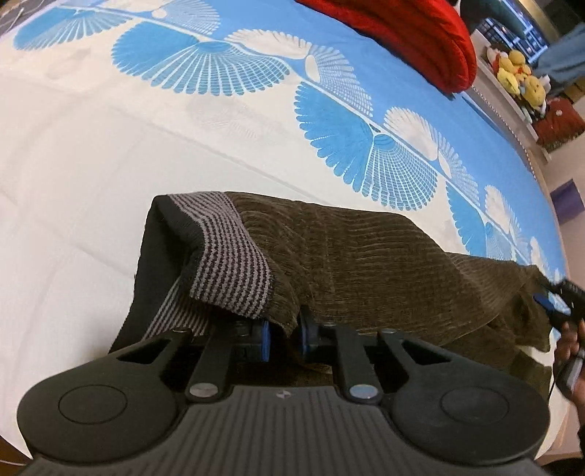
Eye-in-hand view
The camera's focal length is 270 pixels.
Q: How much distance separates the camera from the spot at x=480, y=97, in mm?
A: The spot at x=480, y=97 sits about 885 mm away.
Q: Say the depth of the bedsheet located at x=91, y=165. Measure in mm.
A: The camera is 199 mm from the bedsheet located at x=91, y=165.
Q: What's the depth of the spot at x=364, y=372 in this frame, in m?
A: Estimated at 0.068 m.
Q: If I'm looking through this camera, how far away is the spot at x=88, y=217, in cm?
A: It's roughly 18.5 cm from the lens.
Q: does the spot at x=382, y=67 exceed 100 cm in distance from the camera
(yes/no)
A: no
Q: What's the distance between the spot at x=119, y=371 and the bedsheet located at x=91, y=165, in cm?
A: Close to 22.1 cm.
